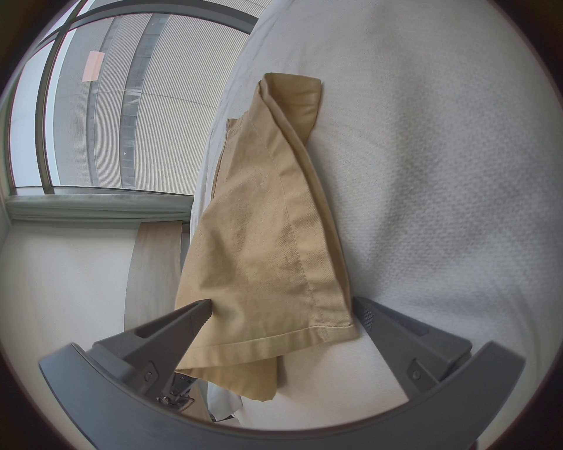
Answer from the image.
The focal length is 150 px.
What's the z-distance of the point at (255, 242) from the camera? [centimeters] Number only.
10.3
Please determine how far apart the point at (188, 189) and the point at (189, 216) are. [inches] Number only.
9.2
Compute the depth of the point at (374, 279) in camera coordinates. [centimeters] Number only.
6.0
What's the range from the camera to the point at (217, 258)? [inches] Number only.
4.2
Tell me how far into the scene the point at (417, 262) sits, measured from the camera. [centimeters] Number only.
4.6
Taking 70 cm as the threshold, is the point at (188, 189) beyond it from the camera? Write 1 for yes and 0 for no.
1
